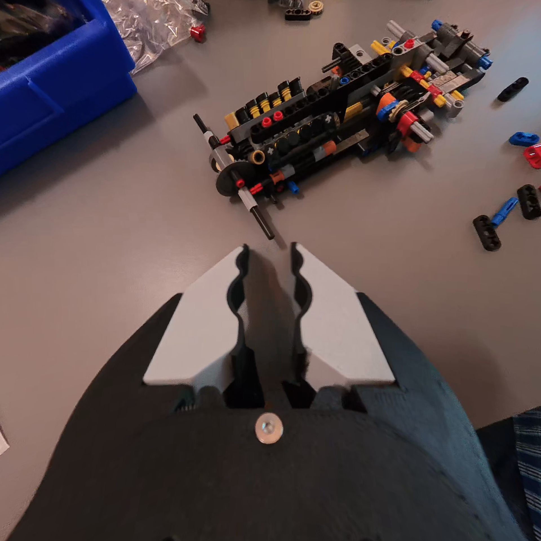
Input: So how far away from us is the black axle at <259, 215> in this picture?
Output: 14.3 centimetres
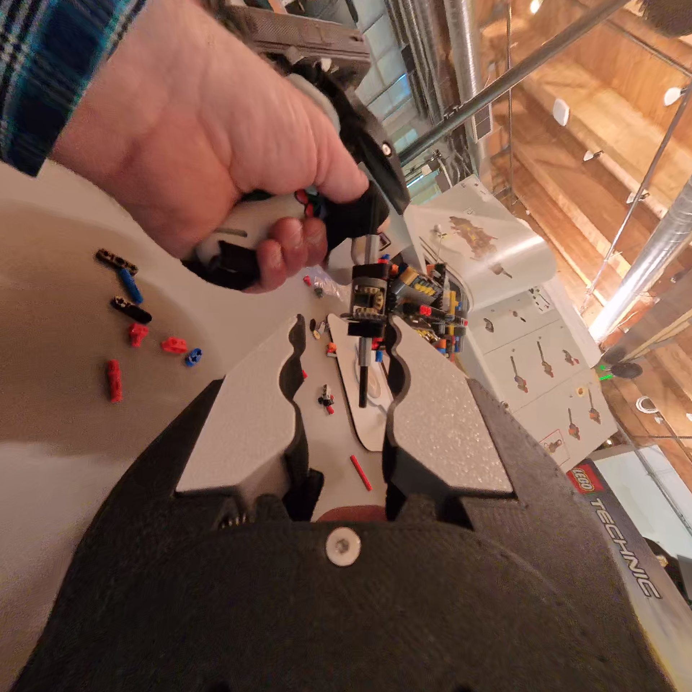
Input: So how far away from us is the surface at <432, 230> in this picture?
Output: 43.3 centimetres
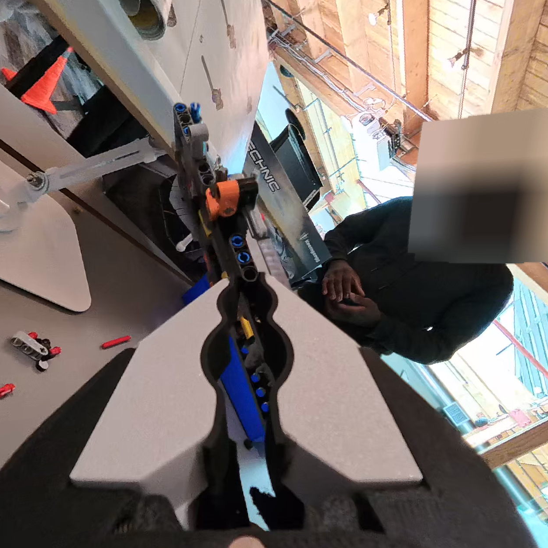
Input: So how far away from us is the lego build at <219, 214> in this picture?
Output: 14.9 centimetres
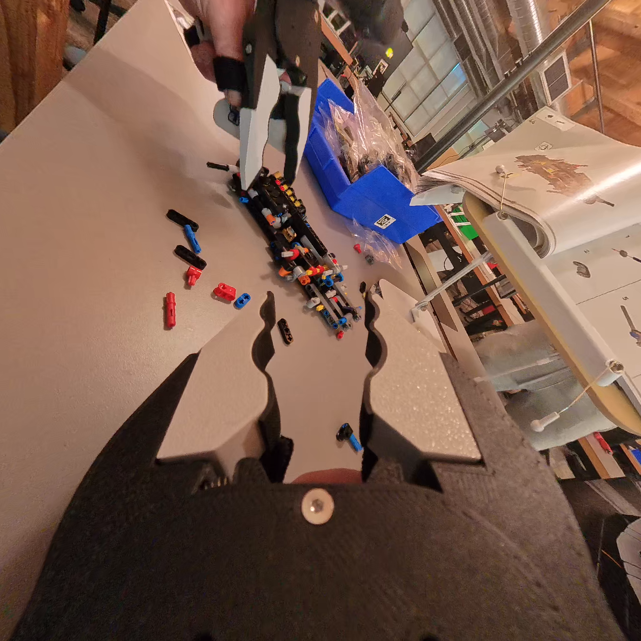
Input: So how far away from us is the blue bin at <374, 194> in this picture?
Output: 44.1 centimetres
